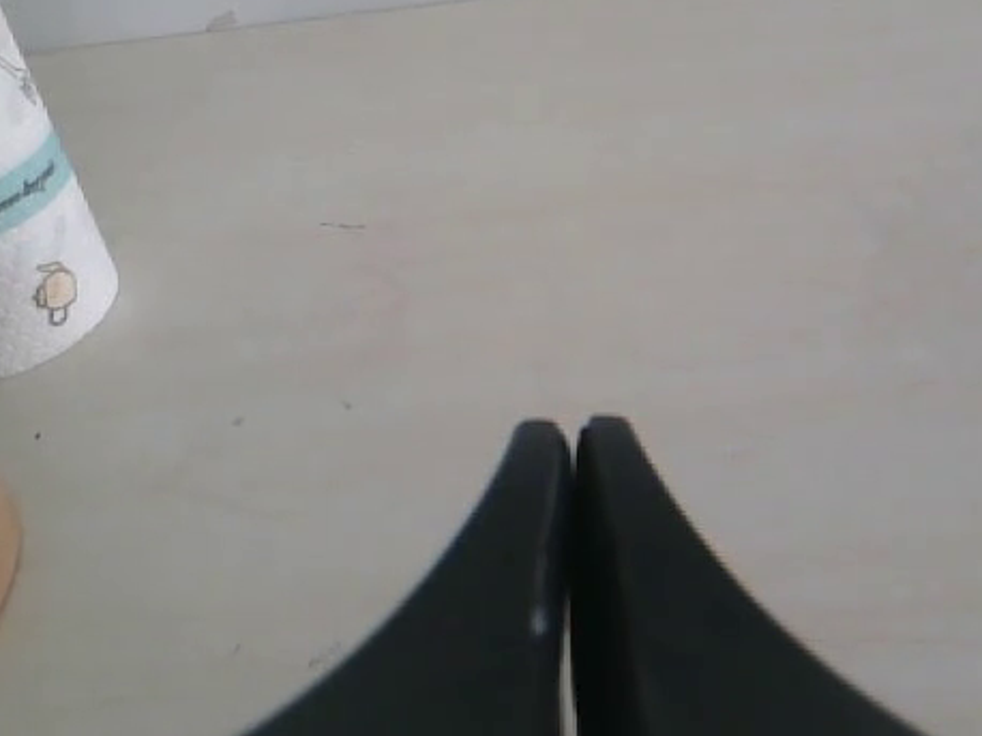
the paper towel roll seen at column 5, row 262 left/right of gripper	left
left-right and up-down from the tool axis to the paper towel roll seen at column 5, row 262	left: 21.1 cm, down: 8.4 cm
